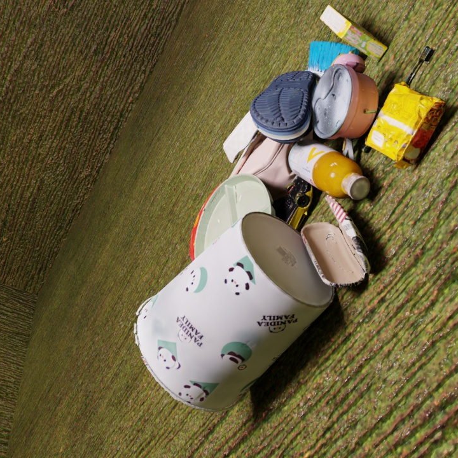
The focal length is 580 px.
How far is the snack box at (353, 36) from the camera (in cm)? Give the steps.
Edges: (322, 13), (383, 55)
Real span ≈ 13.4 cm
Span in pixels = √((383 − 322)² + (55 − 13)²) = 74 px
Depth = focal length × real span ÷ span in pixels = 580 × 13.4 ÷ 74 = 105.0 cm
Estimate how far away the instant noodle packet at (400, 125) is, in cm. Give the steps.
Edges: (434, 97), (396, 167)
Real span ≈ 11.7 cm
Span in pixels = √((434 − 396)² + (167 − 97)²) = 80 px
Depth = focal length × real span ÷ span in pixels = 580 × 11.7 ÷ 80 = 84.8 cm
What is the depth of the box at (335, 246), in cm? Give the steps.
Edges: (324, 197), (365, 278)
Real span ≈ 13.5 cm
Span in pixels = √((365 − 324)² + (278 − 197)²) = 91 px
Depth = focal length × real span ÷ span in pixels = 580 × 13.5 ÷ 91 = 86.0 cm
